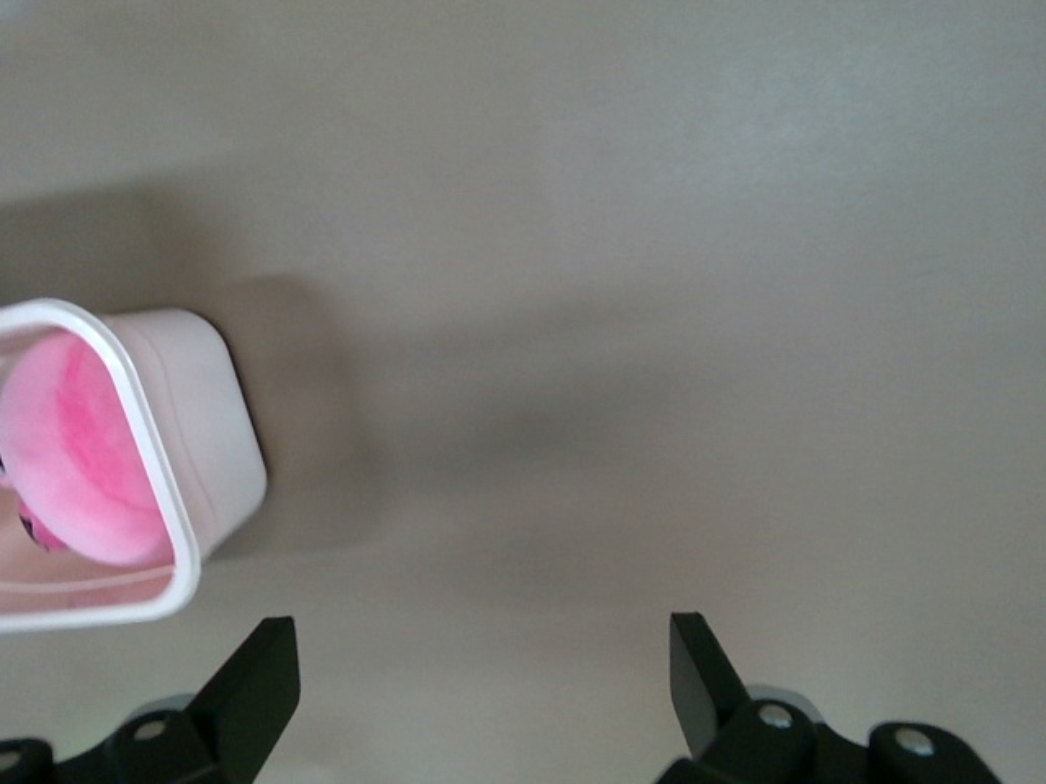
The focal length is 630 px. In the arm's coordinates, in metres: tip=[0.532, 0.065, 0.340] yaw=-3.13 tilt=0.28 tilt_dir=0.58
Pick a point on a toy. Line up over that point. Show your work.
Toy: pixel (72, 449)
Spot straight below the gripper: (612, 358)
Offset right in the image ≈ -0.360 m
Offset up in the image ≈ -0.047 m
Image right, in the arm's axes = (cos(yaw), sin(yaw)) = (cos(-3.13), sin(-3.13)) = (-1.000, -0.012)
Image up, in the arm's axes = (-sin(yaw), cos(yaw)) = (0.012, -1.000)
Move = offset right × image right + offset up × image up = -0.360 × (-1.000, -0.012) + (-0.047) × (0.012, -1.000) = (0.359, 0.051) m
New position = tip + move = (0.532, 0.065) + (0.359, 0.051) = (0.891, 0.116) m
Length of the move = √(0.359² + 0.051²) = 0.363 m
Lined up before moving (within 0.02 m)? 0.363 ≥ 0.02, so no
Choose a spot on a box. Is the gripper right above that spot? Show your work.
Box: pixel (203, 464)
Spot straight below the gripper: (612, 358)
Offset right in the image ≈ -0.294 m
Offset up in the image ≈ -0.071 m
Image right, in the arm's axes = (cos(yaw), sin(yaw)) = (cos(-3.13), sin(-3.13)) = (-1.000, -0.012)
Image up, in the arm's axes = (-sin(yaw), cos(yaw)) = (0.012, -1.000)
Move = offset right × image right + offset up × image up = -0.294 × (-1.000, -0.012) + (-0.071) × (0.012, -1.000) = (0.293, 0.075) m
New position = tip + move = (0.532, 0.065) + (0.293, 0.075) = (0.825, 0.140) m
Length of the move = √(0.293² + 0.075²) = 0.302 m
Lined up (within 0.02 m)? 0.302 ≥ 0.02, so no
